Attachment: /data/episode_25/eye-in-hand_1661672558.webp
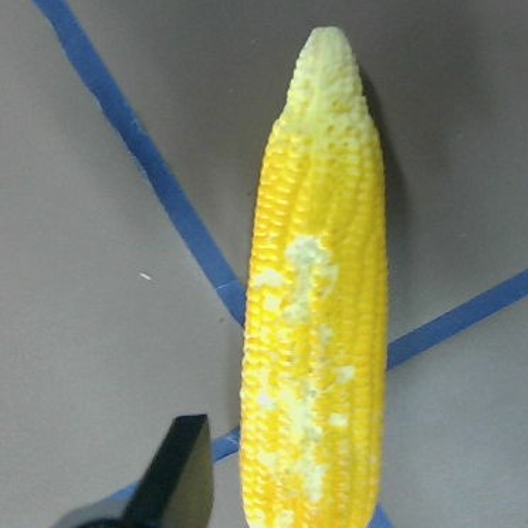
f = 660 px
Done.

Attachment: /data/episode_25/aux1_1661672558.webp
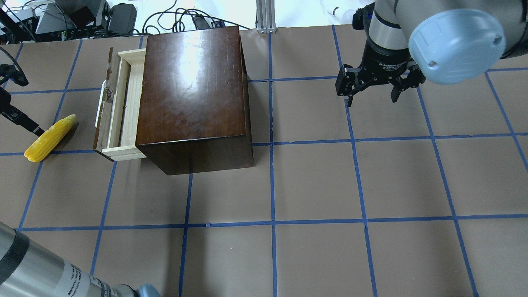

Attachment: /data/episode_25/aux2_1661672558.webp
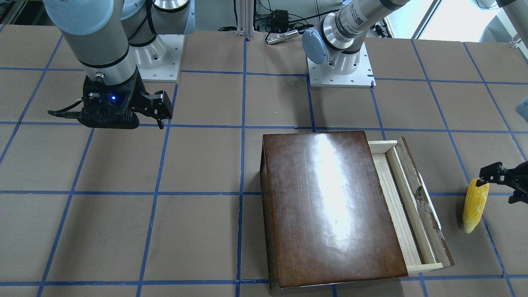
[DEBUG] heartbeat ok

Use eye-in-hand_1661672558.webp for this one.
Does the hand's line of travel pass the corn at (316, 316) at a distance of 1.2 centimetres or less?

No

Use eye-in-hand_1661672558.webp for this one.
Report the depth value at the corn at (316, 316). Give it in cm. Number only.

21.4

